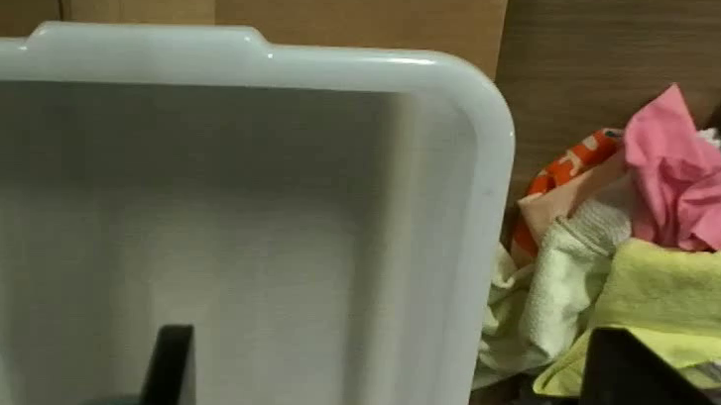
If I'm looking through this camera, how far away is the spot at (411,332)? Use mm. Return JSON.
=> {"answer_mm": 375}
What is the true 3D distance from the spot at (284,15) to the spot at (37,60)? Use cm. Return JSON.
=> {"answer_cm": 12.9}
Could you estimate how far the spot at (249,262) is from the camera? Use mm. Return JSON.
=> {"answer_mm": 392}
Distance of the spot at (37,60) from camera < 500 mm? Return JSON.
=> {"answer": true}
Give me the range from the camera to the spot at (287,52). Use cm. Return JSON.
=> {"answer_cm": 25.4}
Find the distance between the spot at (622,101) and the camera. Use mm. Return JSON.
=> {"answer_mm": 664}
